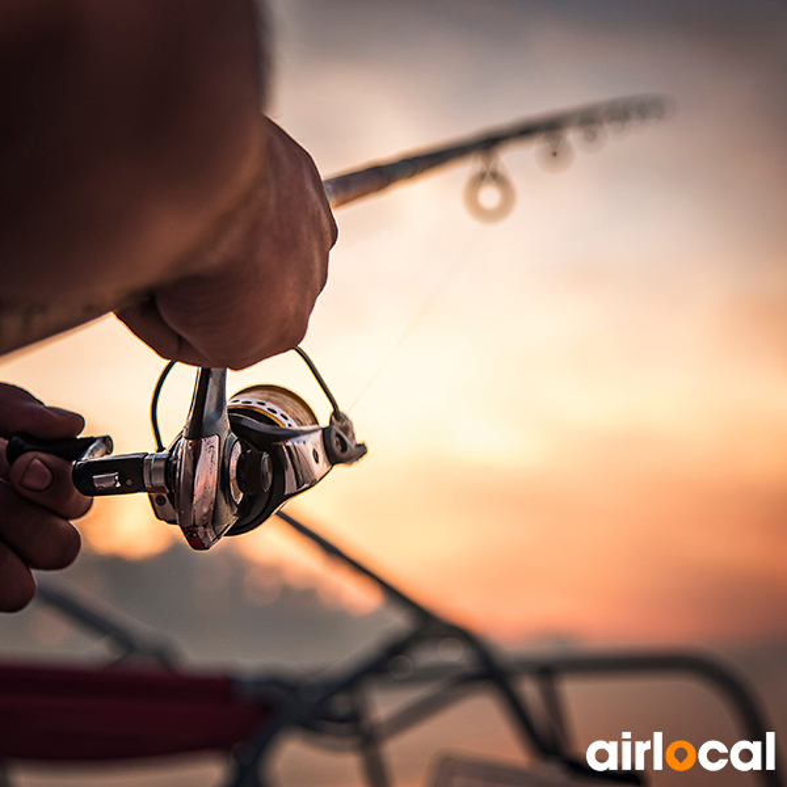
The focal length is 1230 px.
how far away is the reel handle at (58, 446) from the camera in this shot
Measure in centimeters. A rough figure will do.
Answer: 53 cm.
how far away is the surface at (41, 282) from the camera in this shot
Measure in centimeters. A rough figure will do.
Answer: 34 cm.
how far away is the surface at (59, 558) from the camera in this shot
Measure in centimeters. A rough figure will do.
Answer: 57 cm.
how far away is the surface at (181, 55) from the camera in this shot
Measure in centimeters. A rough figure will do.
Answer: 32 cm.
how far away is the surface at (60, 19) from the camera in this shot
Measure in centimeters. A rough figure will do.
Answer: 31 cm.
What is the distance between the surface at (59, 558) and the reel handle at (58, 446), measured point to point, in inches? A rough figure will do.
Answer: 3 in.
